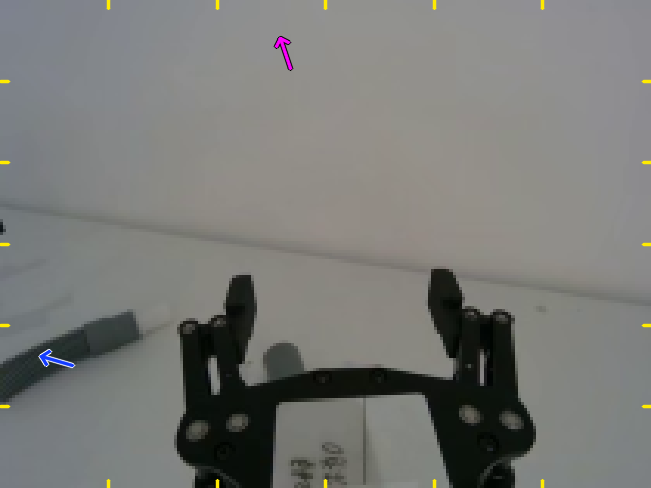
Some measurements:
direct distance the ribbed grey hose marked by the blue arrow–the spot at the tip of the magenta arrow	31.9 cm
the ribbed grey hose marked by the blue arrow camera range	29.0 cm
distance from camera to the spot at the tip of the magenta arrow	35.1 cm
